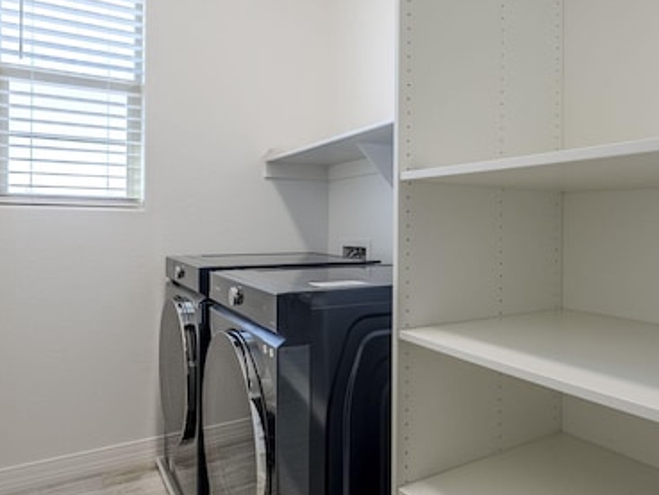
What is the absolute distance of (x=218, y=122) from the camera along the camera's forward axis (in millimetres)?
2609

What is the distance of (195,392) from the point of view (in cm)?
183

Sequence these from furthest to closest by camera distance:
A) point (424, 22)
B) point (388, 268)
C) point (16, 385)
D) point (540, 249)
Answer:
1. point (16, 385)
2. point (388, 268)
3. point (540, 249)
4. point (424, 22)

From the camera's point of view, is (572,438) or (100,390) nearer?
(572,438)

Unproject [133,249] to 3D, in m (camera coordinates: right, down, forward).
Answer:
(-0.92, 0.00, 2.47)

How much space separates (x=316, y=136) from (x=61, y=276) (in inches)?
56.8

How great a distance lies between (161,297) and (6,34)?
1318 millimetres

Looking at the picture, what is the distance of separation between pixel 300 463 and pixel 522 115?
1023 mm

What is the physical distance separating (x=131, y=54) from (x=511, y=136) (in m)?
1.99

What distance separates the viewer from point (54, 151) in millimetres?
2359

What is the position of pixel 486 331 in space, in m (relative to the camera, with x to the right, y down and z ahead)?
(0.36, 0.19, 1.07)

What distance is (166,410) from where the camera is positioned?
2.32 metres

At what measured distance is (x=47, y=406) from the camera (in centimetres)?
238

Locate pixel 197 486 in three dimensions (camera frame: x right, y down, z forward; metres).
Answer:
(-0.46, 0.86, 1.87)

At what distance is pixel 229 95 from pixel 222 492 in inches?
73.8

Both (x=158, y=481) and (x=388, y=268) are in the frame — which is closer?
(x=388, y=268)

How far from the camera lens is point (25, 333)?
2329 millimetres

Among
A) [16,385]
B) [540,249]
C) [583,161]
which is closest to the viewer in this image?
[583,161]

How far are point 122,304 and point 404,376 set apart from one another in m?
1.78

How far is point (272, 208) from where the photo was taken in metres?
2.74

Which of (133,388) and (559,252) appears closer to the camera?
(559,252)

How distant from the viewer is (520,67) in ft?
3.97

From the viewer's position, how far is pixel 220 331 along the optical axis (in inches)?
62.5
